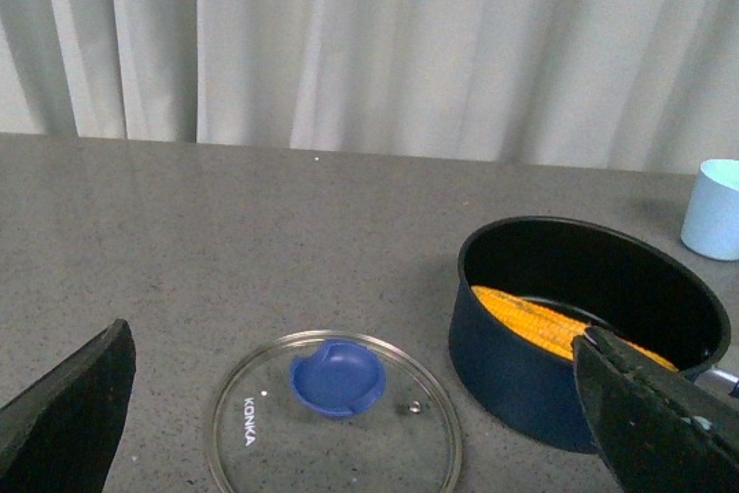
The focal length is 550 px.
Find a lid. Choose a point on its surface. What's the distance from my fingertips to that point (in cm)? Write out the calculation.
Where the fingertips would meet: pixel (345, 343), depth ≈ 10.2 cm
Lid: pixel (334, 441), depth ≈ 35.2 cm
Forward = object depth − fingertip depth = 35.2 − 10.2 = 25.0 cm
Right of the fingertips ≈ 1.5 cm
Down from the fingertips ≈ 11.6 cm
Total distance = √(forward² + right² + down²) = √(25.0² + 1.5² + 11.6²) = 27.6 cm
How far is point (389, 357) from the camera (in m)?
0.414
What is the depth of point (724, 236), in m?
0.525
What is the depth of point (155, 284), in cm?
49.4
